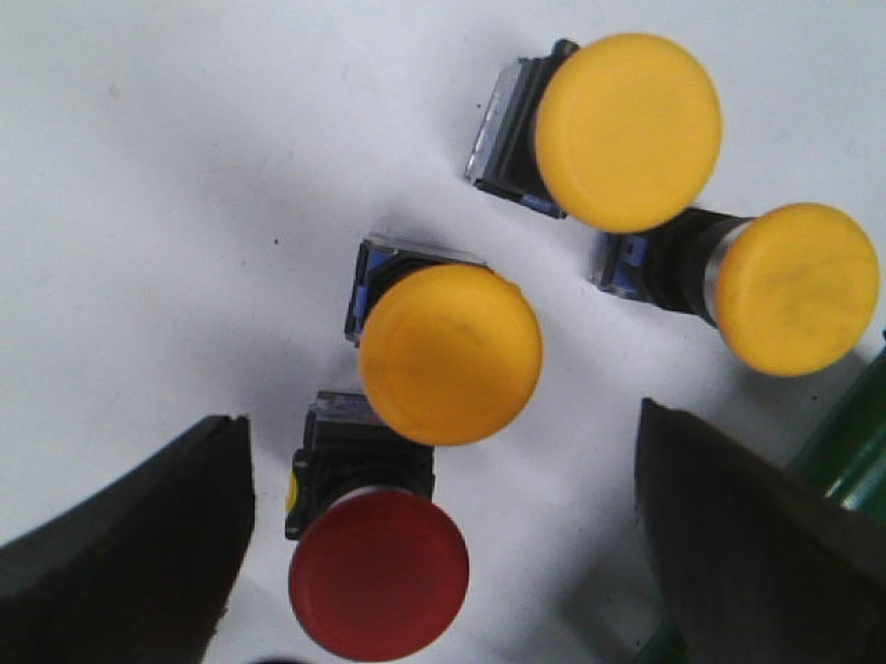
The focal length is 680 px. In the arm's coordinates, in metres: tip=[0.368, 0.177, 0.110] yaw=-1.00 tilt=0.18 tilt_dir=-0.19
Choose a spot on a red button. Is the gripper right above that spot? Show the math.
Red button: at (380, 566)
Spot straight below the gripper: (424, 436)
Gap right in the picture ≈ -0.008 m
Gap up in the picture ≈ -0.028 m
Picture right, in the arm's axes = (cos(yaw), sin(yaw)) = (cos(-1.00), sin(-1.00)) = (0.540, -0.841)
Picture up, in the arm's axes = (-sin(yaw), cos(yaw)) = (0.841, 0.540)
Move = gap right × picture right + gap up × picture up = -0.008 × (0.540, -0.841) + (-0.028) × (0.841, 0.540) = (-0.028, -0.008) m
Target = tip + move = (0.368, 0.177) + (-0.028, -0.008) = (0.340, 0.169) m
Distance to move = √((-0.028)² + (-0.008)²) = 0.029 m
Lined up (within 0.02 m)? 0.029 ≥ 0.02, so no
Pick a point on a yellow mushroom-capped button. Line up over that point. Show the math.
Yellow mushroom-capped button: at (798, 282)
Spot straight below the gripper: (424, 436)
Gap right in the picture ≈ 0.081 m
Gap up in the picture ≈ 0.032 m
Picture right, in the arm's axes = (cos(yaw), sin(yaw)) = (cos(-1.00), sin(-1.00)) = (0.540, -0.841)
Picture up, in the arm's axes = (-sin(yaw), cos(yaw)) = (0.841, 0.540)
Move = gap right × picture right + gap up × picture up = 0.081 × (0.540, -0.841) + 0.032 × (0.841, 0.540) = (0.071, -0.051) m
Target = tip + move = (0.368, 0.177) + (0.071, -0.051) = (0.439, 0.126) m
Distance to move = √(0.071² + (-0.051)²) = 0.087 m
Lined up already (within 0.02 m)? 0.087 ≥ 0.02, so no
